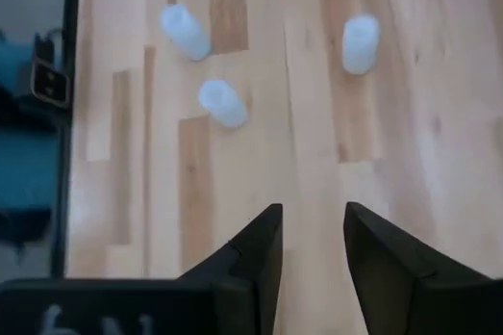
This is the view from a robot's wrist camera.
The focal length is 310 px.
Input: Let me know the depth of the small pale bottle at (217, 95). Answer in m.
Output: 0.303 metres.
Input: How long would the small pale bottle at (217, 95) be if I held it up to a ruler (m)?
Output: 0.060 metres.
